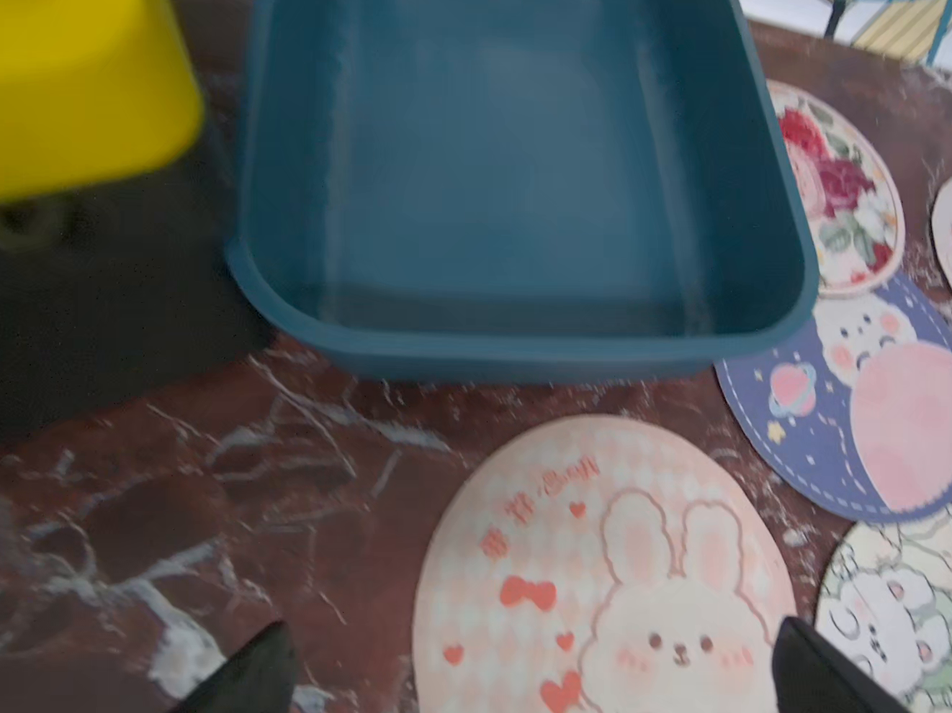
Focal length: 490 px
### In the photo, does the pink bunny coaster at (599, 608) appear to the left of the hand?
No

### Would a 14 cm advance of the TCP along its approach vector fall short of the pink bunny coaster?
No

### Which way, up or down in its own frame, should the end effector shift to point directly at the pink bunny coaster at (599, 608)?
Down

